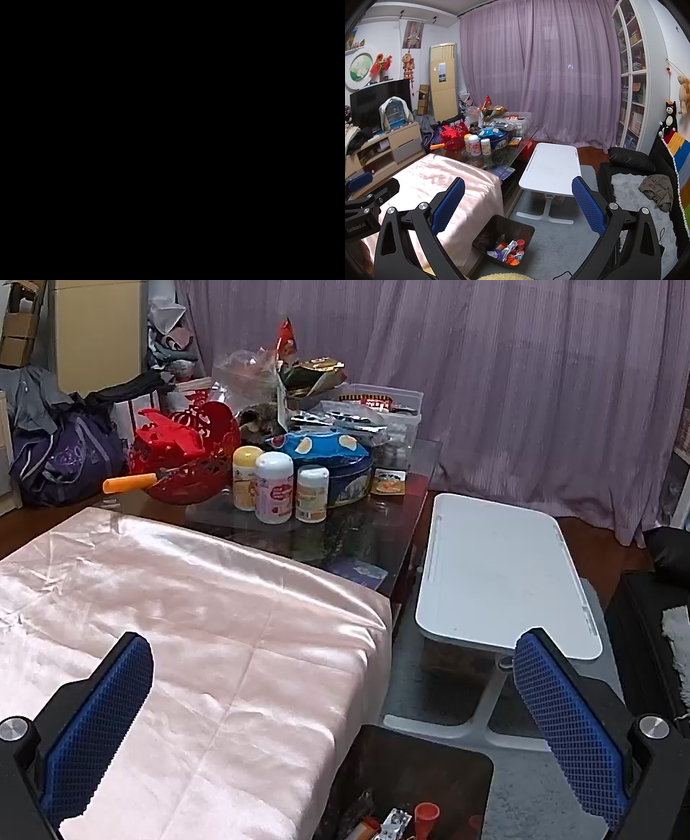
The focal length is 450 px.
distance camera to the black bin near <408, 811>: 63.3 cm
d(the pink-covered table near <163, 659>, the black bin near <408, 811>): 46.6 cm
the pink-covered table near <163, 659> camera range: 42.9 cm
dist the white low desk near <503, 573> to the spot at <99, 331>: 190.0 cm
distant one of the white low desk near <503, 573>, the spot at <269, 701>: The white low desk near <503, 573>
